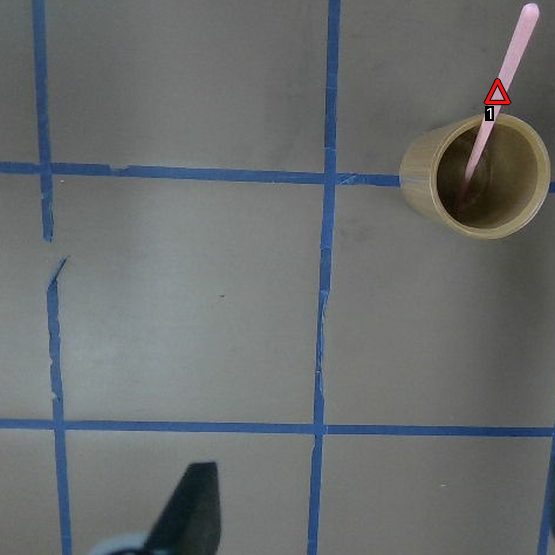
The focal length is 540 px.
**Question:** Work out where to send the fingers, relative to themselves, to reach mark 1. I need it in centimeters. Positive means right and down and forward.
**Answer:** 8.0, -14.7, 18.0

